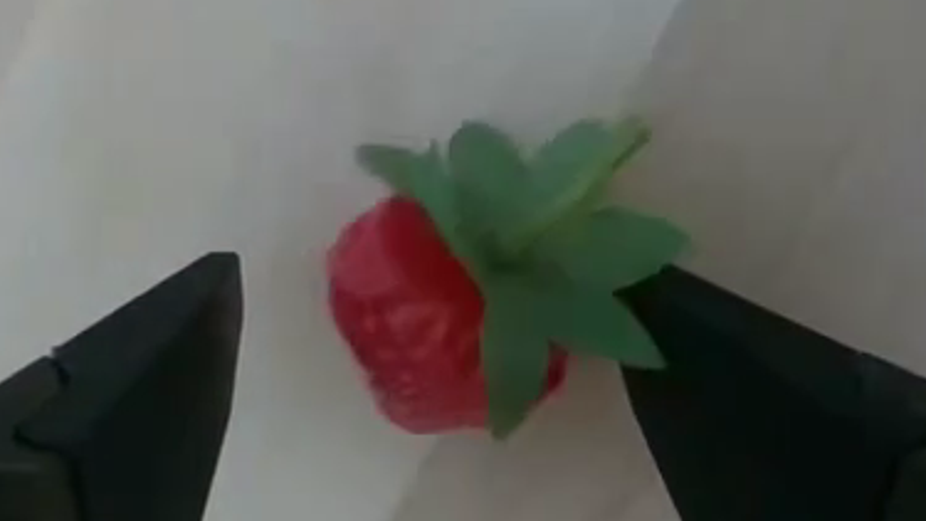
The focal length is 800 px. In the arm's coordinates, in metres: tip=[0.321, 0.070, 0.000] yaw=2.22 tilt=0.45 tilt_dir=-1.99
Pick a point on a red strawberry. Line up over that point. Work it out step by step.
Red strawberry: pixel (403, 287)
Going straight down, the gripper lands at: (431, 294)
Gap right in the picture ≈ 0.000 m
Gap up in the picture ≈ 0.004 m
Picture right, in the arm's axes = (cos(yaw), sin(yaw)) = (cos(2.22), sin(2.22)) = (-0.605, 0.797)
Picture up, in the arm's axes = (-sin(yaw), cos(yaw)) = (-0.797, -0.605)
Move = gap right × picture right + gap up × picture up = 0.000 × (-0.605, 0.797) + 0.004 × (-0.797, -0.605) = (-0.003, -0.002) m
New position = tip + move = (0.321, 0.070) + (-0.003, -0.002) = (0.318, 0.068) m
Distance to move = √((-0.003)² + (-0.002)²) = 0.004 m
Lined up to begin with (within 0.02 m)? 0.004 < 0.02, so yes
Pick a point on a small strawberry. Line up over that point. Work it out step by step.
Small strawberry: pixel (480, 267)
Going straight down, the gripper lands at: (431, 294)
Gap right in the picture ≈ 0.008 m
Gap up in the picture ≈ 0.005 m
Picture right, in the arm's axes = (cos(yaw), sin(yaw)) = (cos(2.22), sin(2.22)) = (-0.605, 0.797)
Picture up, in the arm's axes = (-sin(yaw), cos(yaw)) = (-0.797, -0.605)
Move = gap right × picture right + gap up × picture up = 0.008 × (-0.605, 0.797) + 0.005 × (-0.797, -0.605) = (-0.009, 0.003) m
New position = tip + move = (0.321, 0.070) + (-0.009, 0.003) = (0.312, 0.073) m
Distance to move = √((-0.009)² + 0.003²) = 0.009 m
Lined up to begin with (within 0.02 m)? 0.009 < 0.02, so yes
